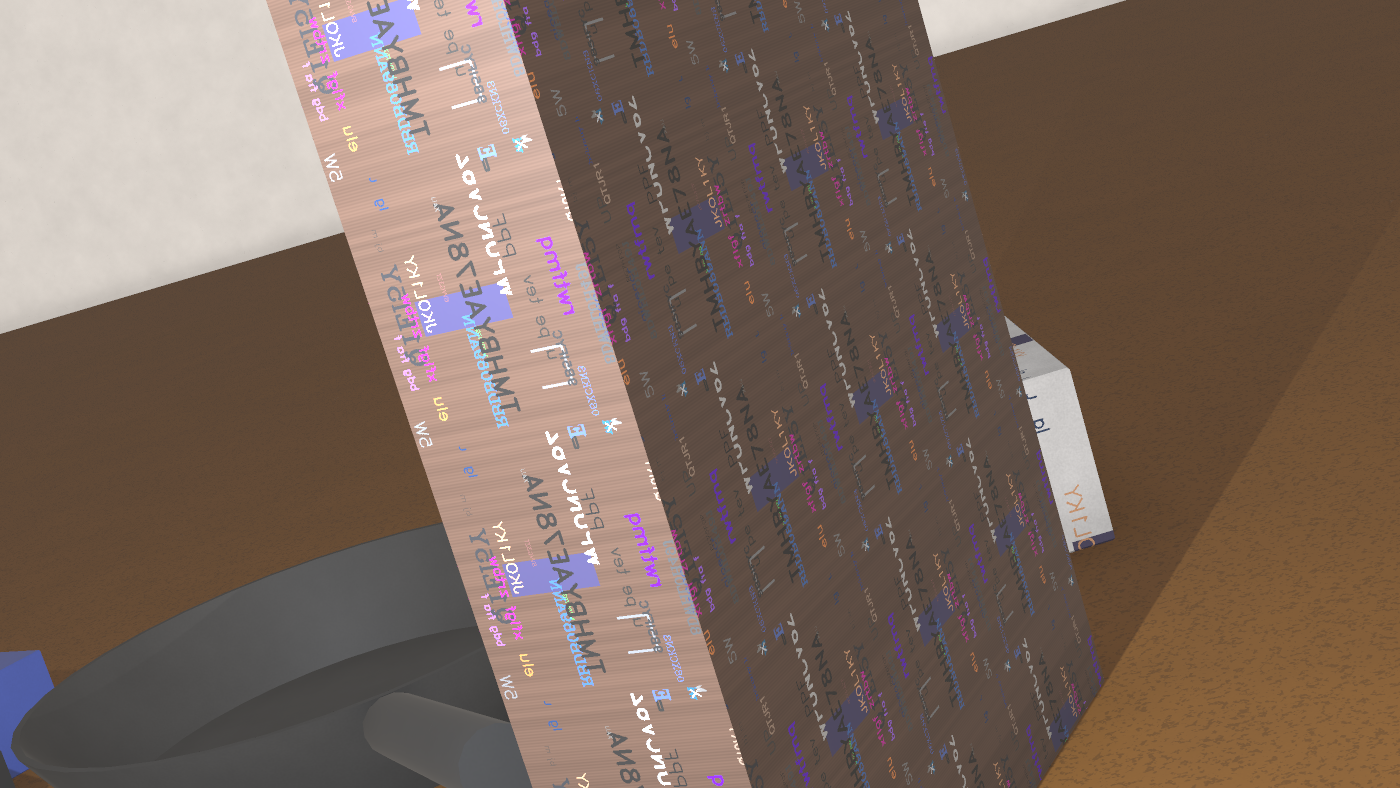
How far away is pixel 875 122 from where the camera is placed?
1.756 feet

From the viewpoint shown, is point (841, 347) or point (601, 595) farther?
point (841, 347)

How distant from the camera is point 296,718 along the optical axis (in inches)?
32.03

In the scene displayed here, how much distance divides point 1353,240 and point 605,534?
2.566ft

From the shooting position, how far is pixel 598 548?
0.43m

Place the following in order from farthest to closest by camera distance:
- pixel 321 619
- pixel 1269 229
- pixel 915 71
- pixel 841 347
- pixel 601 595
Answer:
pixel 1269 229 > pixel 321 619 > pixel 915 71 > pixel 841 347 > pixel 601 595

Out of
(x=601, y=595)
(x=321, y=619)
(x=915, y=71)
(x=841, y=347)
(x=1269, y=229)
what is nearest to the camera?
(x=601, y=595)

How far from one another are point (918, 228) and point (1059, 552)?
0.12m

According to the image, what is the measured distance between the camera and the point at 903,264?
0.54 metres

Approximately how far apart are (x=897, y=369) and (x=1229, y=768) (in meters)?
0.14

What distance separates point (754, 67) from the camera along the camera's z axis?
481mm

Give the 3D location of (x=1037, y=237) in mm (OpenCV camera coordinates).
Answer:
(234, -109, 1402)

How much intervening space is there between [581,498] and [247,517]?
0.89 m

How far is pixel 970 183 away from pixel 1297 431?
0.98 m

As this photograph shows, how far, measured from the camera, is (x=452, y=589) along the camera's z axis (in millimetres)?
876

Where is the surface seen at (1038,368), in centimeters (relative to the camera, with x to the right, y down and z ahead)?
(12.4, -0.9, 73.9)

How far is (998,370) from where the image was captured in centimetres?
58.1

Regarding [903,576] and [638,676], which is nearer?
[638,676]

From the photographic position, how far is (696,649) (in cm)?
42.2

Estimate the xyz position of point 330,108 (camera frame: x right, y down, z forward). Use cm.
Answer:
(-7.7, -6.0, 42.1)

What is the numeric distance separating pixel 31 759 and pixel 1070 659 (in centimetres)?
37.2

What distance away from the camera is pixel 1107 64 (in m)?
2.40
